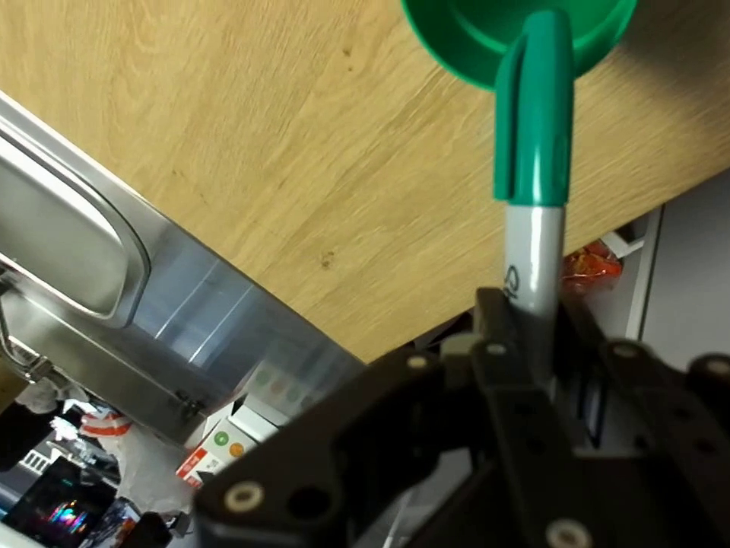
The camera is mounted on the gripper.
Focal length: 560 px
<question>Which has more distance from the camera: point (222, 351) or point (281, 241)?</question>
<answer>point (222, 351)</answer>
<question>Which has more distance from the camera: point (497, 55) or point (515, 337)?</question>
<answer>point (497, 55)</answer>
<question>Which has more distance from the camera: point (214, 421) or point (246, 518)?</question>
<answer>point (214, 421)</answer>
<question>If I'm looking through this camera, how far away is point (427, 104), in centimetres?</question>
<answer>about 34.4 centimeters</answer>
